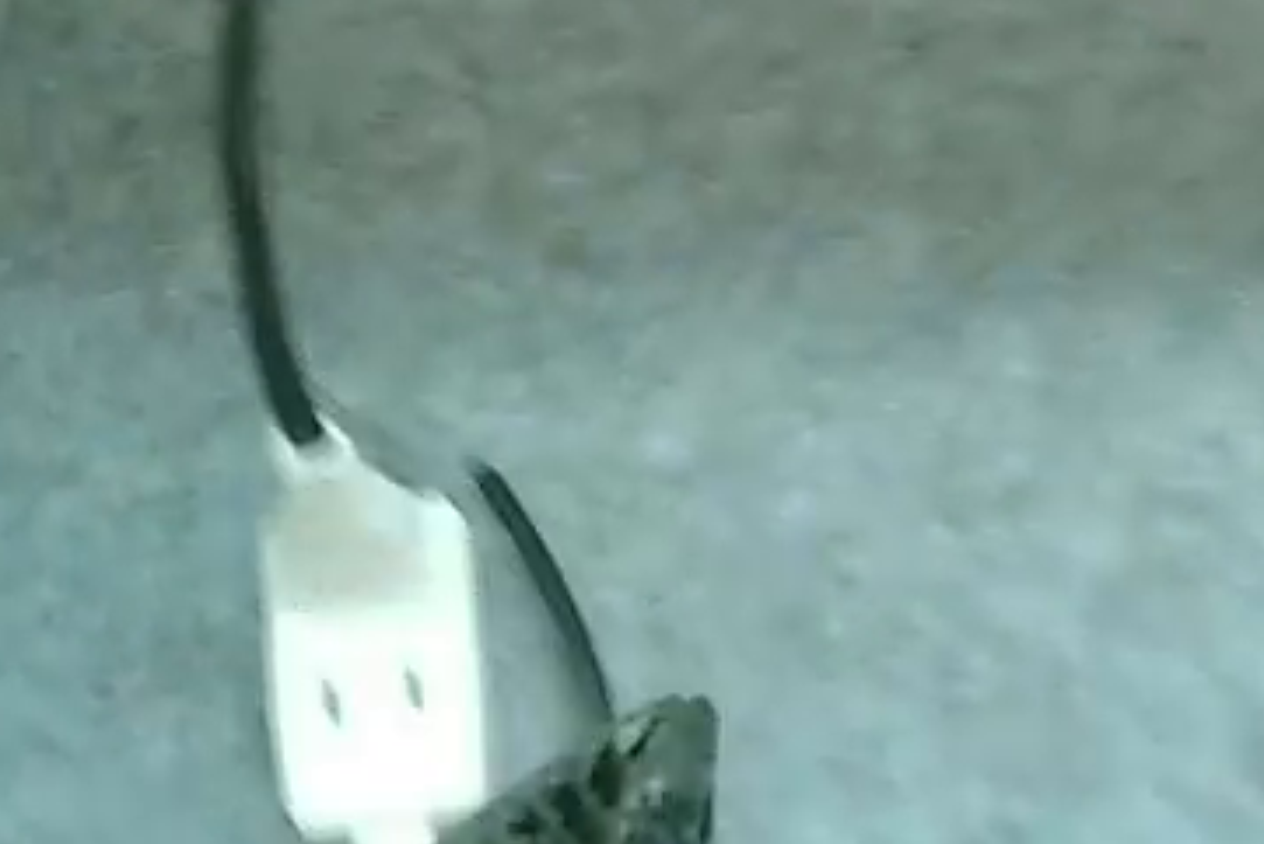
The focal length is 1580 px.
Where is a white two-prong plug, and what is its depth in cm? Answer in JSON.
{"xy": [369, 558], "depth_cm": 24.3}
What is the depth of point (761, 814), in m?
0.258
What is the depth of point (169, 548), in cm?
25.9
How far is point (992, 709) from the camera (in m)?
0.268
